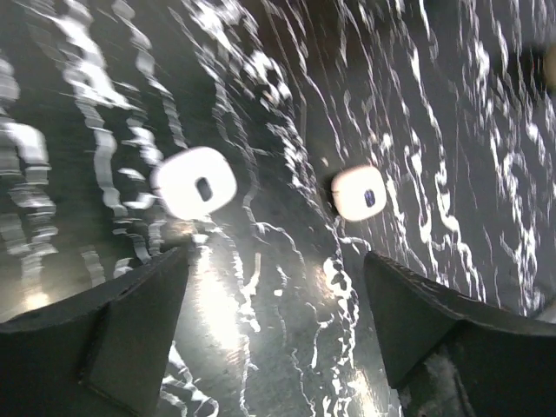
1. How much is the distance from the point at [242, 70] to the point at [304, 372], in mm? Digits only.
266
2. Estimate how far from the lens the point at [304, 372] is. Answer in mm. Digits only.
300
3. In the actual world, the point at [49, 356] is how far from the point at [369, 98], in mm? Digits only.
342
